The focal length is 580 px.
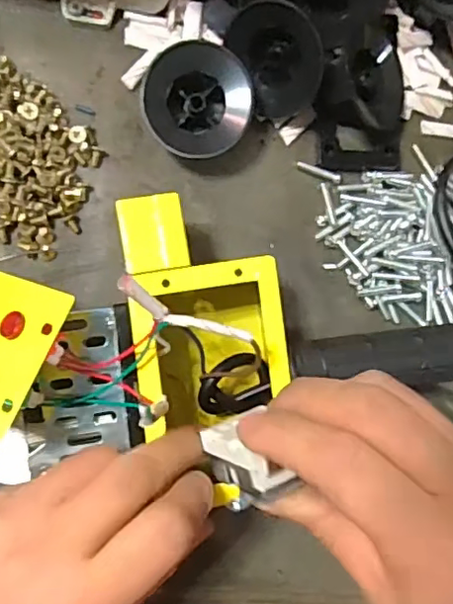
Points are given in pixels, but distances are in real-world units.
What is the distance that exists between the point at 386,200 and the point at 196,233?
0.306 ft

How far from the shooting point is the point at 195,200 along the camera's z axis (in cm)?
28.5

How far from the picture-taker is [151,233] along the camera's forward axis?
0.237 metres

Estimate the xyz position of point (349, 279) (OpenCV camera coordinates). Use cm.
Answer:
(6.0, -1.0, 29.0)

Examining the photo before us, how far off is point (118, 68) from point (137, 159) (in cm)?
4.4

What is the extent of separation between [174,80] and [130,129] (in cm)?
3.1

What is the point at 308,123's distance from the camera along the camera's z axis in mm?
299

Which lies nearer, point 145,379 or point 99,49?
point 145,379

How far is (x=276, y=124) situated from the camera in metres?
0.296

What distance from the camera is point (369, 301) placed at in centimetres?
29.1

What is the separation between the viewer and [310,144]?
298 millimetres

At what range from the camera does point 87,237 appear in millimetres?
272

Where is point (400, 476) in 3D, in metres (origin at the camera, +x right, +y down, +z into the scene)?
(0.050, 0.050, 0.165)

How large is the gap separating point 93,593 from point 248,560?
0.385 feet

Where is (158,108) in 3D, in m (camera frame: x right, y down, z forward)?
(-0.031, -0.086, 0.267)

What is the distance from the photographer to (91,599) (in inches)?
6.66

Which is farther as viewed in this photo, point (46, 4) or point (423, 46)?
point (423, 46)

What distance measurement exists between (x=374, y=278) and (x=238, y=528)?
0.460 feet

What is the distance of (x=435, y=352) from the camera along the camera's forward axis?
25.4 centimetres

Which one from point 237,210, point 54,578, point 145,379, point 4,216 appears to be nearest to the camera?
point 54,578

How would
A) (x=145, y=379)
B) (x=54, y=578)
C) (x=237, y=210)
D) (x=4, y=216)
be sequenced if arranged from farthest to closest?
(x=237, y=210) > (x=4, y=216) > (x=145, y=379) > (x=54, y=578)

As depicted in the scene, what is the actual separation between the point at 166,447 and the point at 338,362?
86 mm

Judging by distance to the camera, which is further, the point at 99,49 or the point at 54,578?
the point at 99,49
